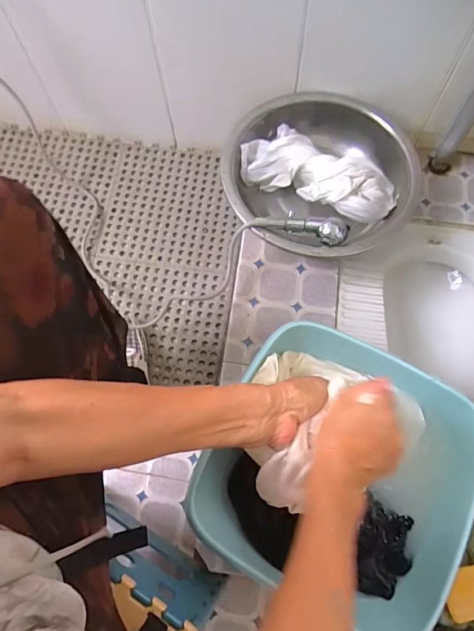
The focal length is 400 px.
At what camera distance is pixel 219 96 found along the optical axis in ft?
3.676

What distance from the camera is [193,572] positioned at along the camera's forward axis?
54.8 cm

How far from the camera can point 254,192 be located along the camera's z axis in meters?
0.724

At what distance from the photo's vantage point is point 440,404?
522 mm

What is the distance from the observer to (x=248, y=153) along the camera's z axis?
70.4 cm

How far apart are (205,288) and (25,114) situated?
590mm

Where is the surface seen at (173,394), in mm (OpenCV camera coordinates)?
(-58, 74, 364)

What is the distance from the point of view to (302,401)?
0.396 meters

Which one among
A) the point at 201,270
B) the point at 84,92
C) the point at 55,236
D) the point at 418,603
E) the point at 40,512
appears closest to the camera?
the point at 40,512

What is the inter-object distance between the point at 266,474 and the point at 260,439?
0.070 meters

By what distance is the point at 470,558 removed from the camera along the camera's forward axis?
0.516 metres

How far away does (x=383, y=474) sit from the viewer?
368mm

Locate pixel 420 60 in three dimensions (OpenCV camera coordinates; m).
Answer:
(0.307, -0.423, 0.679)

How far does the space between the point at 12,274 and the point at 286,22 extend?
2.754 feet

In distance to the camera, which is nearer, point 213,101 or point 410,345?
point 410,345

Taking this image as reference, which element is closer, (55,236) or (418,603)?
(55,236)

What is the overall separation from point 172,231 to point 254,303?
0.291 metres

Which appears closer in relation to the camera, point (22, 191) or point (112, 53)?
point (22, 191)

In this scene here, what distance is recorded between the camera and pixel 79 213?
0.894 m

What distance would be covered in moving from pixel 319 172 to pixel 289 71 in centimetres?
51.1

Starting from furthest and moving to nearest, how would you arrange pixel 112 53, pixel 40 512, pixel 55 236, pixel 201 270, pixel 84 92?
1. pixel 84 92
2. pixel 112 53
3. pixel 201 270
4. pixel 55 236
5. pixel 40 512

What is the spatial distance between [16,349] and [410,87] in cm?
77.1

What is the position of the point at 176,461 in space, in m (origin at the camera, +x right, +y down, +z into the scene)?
(-0.106, 0.258, 0.691)
